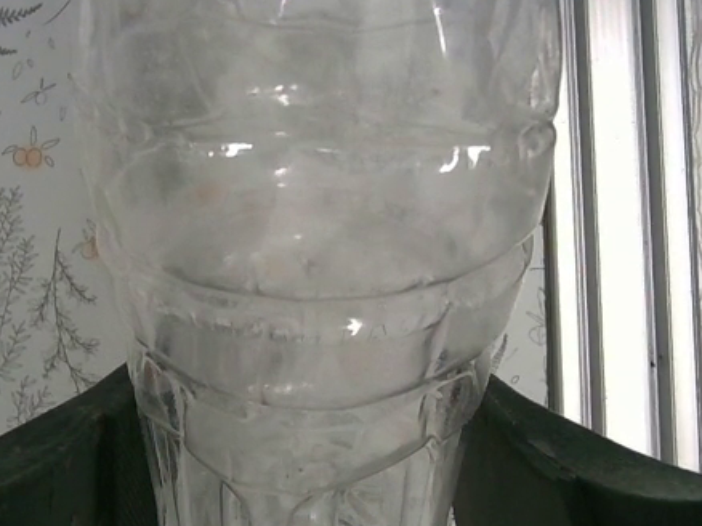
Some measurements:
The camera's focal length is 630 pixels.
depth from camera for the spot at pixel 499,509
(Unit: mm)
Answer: 99 mm
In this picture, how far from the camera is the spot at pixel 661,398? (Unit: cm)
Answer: 29.0 cm
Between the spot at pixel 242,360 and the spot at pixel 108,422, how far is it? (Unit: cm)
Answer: 3.9 cm
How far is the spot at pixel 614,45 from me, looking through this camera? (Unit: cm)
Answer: 30.1 cm
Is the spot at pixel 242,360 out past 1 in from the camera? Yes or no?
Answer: yes
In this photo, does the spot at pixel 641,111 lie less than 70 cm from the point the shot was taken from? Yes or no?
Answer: yes
